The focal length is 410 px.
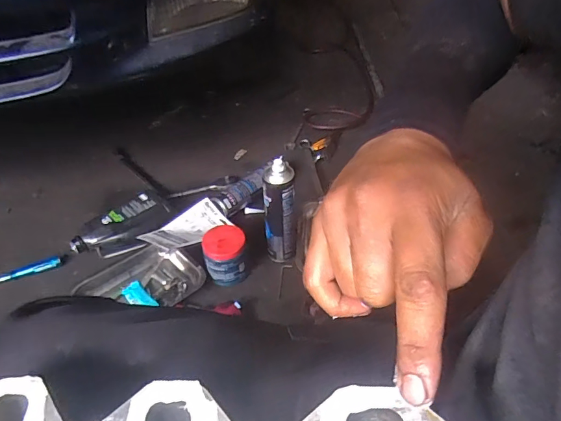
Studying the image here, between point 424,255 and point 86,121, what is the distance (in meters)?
1.313

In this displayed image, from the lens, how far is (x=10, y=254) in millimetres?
1008

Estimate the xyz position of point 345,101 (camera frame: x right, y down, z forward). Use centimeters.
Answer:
(25.1, -41.8, 159.1)

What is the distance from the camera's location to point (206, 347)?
1.061 ft

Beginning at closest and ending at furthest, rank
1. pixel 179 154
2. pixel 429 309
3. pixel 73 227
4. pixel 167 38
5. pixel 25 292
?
pixel 429 309 → pixel 167 38 → pixel 25 292 → pixel 73 227 → pixel 179 154

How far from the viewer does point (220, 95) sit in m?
1.492

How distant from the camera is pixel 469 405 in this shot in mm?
246

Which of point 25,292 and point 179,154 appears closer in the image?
point 25,292

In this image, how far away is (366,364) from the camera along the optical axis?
1.048 feet

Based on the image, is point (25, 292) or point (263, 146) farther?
point (263, 146)

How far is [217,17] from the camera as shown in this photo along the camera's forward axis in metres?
0.795

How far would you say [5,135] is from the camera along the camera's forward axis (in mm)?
1169

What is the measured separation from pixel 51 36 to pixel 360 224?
0.634 m

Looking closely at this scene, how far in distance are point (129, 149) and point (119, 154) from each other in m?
0.043

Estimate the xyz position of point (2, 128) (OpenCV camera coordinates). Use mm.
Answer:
(-775, -227, 1157)

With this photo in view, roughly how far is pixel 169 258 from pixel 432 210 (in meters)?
0.849

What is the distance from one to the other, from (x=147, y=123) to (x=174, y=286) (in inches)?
29.11

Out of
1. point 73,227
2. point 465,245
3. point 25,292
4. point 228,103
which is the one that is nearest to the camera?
point 465,245

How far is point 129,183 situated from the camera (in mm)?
1188

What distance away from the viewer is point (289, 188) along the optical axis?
82.1cm

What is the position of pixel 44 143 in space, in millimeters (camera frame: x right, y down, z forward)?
(-702, -198, 1232)

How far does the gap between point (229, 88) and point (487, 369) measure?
4.598ft

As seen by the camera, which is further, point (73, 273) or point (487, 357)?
point (73, 273)
